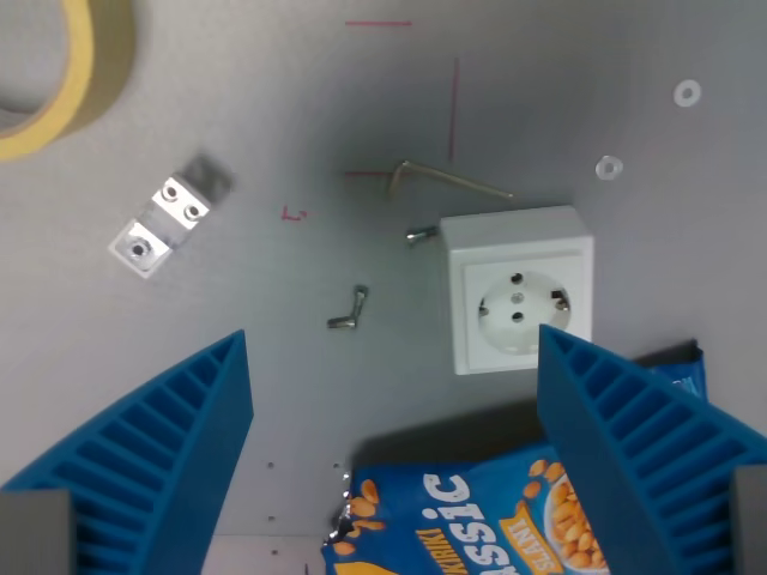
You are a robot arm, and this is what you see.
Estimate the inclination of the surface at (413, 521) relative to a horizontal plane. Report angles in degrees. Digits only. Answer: 8
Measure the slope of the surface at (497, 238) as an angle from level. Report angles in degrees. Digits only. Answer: 87
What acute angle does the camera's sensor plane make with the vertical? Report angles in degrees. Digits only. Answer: 67
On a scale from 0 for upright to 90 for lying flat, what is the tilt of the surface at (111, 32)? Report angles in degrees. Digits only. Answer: 1
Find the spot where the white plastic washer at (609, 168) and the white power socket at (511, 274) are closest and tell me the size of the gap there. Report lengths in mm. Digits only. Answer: 20
